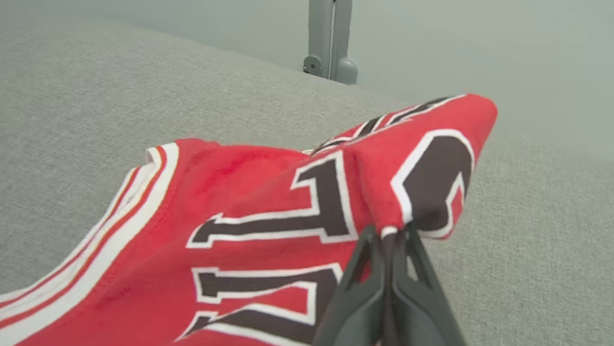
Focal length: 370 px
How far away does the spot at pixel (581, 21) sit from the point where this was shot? 0.50 m
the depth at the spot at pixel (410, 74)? 0.67 m
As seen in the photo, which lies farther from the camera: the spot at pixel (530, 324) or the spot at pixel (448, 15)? the spot at pixel (448, 15)
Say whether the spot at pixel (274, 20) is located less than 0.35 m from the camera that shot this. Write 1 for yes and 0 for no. 0
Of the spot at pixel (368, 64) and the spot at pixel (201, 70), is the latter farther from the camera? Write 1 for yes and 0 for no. 0
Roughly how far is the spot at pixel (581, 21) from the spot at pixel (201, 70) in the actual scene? 0.52 m
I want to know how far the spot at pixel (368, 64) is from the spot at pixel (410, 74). 0.08 m
